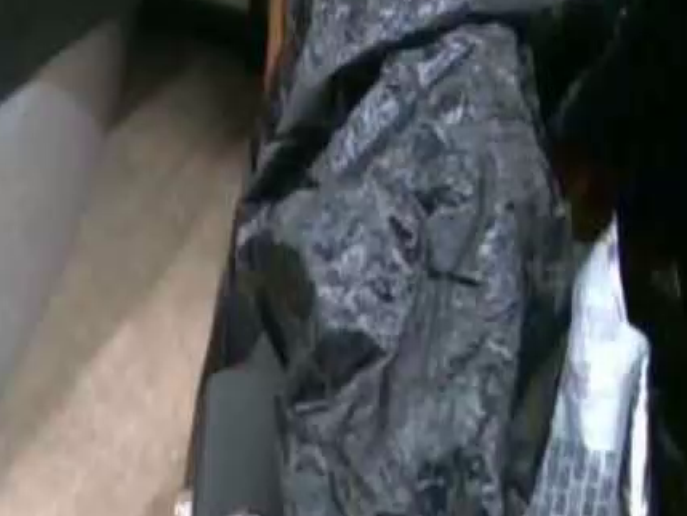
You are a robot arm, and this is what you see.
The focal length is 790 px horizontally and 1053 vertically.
Operator: whats closer to the camera the spot at pixel (x=207, y=77) or the spot at pixel (x=144, y=422)
Robot: The spot at pixel (x=144, y=422) is nearer the lens.
Operator: whats closer to the camera the spot at pixel (x=16, y=146) or the spot at pixel (x=135, y=135)
Robot: The spot at pixel (x=16, y=146) is nearer the lens.
Operator: whats closer to the camera the spot at pixel (x=116, y=300) or the spot at pixel (x=114, y=484)
Robot: The spot at pixel (x=114, y=484) is nearer the lens.
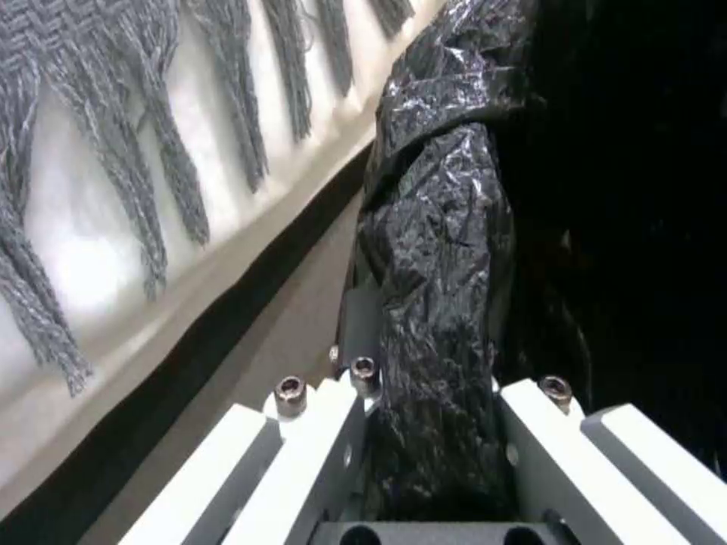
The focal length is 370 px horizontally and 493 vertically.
Operator: whats closer to the camera the black liner at (x=447, y=288) or the spot at pixel (x=76, y=241)
Robot: The black liner at (x=447, y=288) is nearer the lens.
Operator: whats closer to the camera the spot at pixel (x=463, y=443) or the spot at pixel (x=111, y=371)
Robot: The spot at pixel (x=463, y=443) is nearer the lens.
Operator: whats closer to the camera the spot at pixel (x=361, y=107) or the spot at pixel (x=457, y=371)
Robot: The spot at pixel (x=457, y=371) is nearer the lens.
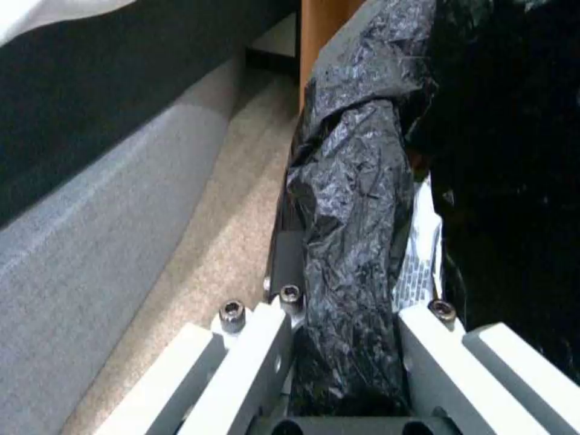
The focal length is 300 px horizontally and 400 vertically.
Operator: whats closer to the camera the spot at pixel (x=40, y=342) or the spot at pixel (x=264, y=112)
Robot: The spot at pixel (x=40, y=342) is nearer the lens.
Operator: whats closer to the camera the spot at pixel (x=411, y=58) or the spot at pixel (x=130, y=335)
Robot: The spot at pixel (x=411, y=58) is nearer the lens.
Operator: whats closer to the camera the spot at pixel (x=41, y=375) or the spot at pixel (x=151, y=193)
Robot: The spot at pixel (x=41, y=375) is nearer the lens.
